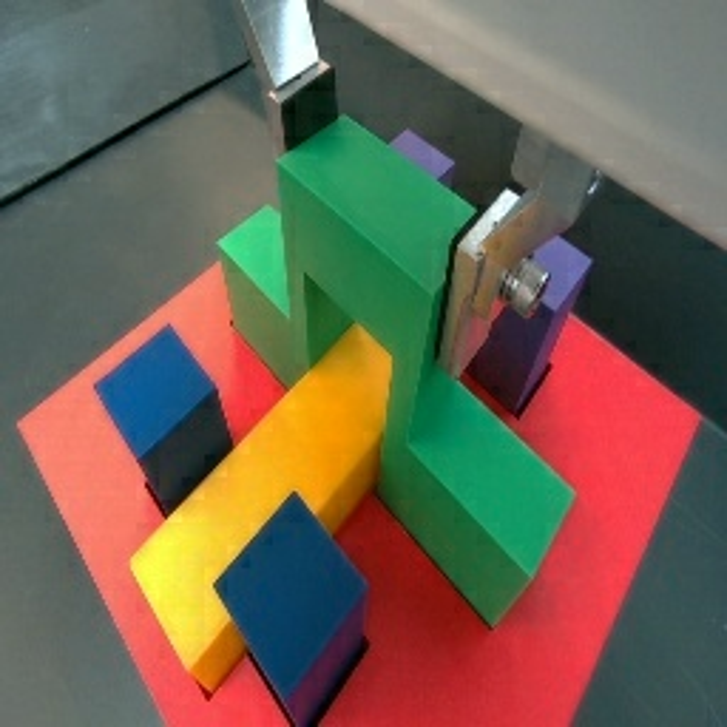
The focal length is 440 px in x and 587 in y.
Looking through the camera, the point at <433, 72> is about thirty-three centimetres away.
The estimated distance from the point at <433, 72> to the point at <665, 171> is thirty centimetres.
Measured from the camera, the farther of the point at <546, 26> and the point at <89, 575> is the point at <89, 575>.
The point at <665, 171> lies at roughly six centimetres from the camera.
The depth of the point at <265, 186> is thirty-seven centimetres.
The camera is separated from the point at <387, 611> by seventeen centimetres.
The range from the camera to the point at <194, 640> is fourteen centimetres.
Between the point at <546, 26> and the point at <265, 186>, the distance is thirty-three centimetres.
